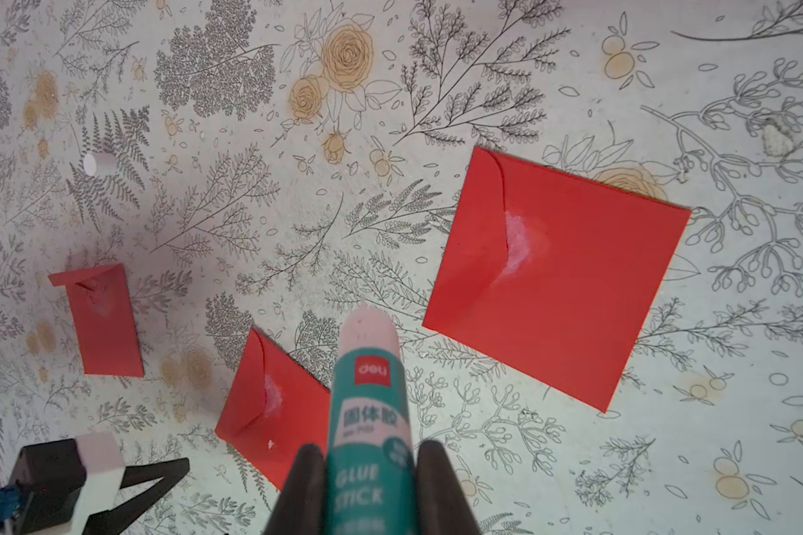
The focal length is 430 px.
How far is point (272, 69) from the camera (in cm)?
31.9
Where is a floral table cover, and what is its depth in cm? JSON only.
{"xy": [703, 24], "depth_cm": 19.9}
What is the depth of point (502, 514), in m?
0.278
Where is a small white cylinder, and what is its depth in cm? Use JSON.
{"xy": [98, 161], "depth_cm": 40.8}
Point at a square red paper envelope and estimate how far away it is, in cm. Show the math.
Pixel: (561, 246)
Edge pixels: (505, 362), (583, 179)
Apparent size = √((583 - 505)² + (362 - 179)²) = 199 px
Actual size ≈ 10.9 cm
Depth = focal length × actual size / apparent size = 430 × 10.9 / 199 = 23.6 cm
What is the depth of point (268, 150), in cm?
33.0
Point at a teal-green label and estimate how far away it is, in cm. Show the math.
Pixel: (372, 507)
Edge pixels: (327, 464), (412, 464)
Apparent size = 412 - 327 = 85 px
Actual size ≈ 1.6 cm
Depth = focal length × actual size / apparent size = 430 × 1.6 / 85 = 8.1 cm
